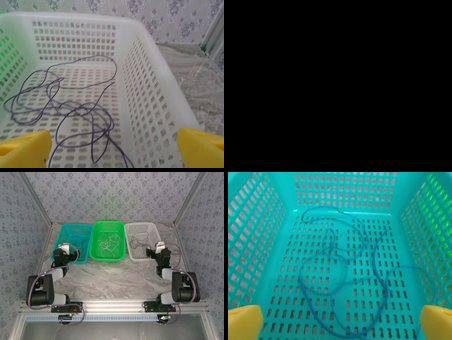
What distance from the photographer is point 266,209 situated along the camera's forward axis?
0.228m

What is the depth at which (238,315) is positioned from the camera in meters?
0.076

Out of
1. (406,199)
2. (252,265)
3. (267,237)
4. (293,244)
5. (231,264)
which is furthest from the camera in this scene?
(406,199)

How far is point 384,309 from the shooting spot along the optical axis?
189 millimetres

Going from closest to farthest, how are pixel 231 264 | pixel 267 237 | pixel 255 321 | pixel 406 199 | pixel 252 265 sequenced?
pixel 255 321
pixel 231 264
pixel 252 265
pixel 267 237
pixel 406 199

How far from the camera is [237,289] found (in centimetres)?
15.9

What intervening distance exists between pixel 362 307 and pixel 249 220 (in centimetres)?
17.1

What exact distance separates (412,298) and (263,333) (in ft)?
0.580

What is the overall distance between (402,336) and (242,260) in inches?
7.79

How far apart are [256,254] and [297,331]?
10.7 centimetres

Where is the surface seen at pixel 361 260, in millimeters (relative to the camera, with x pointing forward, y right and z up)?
(234, 31, -7)

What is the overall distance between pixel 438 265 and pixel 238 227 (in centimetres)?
22.6

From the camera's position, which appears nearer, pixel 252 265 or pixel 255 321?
pixel 255 321

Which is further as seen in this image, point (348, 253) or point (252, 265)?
point (348, 253)

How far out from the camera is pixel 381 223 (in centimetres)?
28.6

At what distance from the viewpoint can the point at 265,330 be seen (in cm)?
17.2

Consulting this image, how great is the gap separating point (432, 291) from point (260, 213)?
237 mm

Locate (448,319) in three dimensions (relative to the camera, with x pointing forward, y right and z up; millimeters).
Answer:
(73, 50, -29)

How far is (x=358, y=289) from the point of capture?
0.205 m

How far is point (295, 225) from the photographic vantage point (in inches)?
10.96

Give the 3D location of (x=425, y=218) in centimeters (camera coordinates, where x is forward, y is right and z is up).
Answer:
(21.4, 11.6, 5.1)

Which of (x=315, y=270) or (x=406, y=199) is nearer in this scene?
(x=315, y=270)

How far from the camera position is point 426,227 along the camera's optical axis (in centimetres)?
21.7
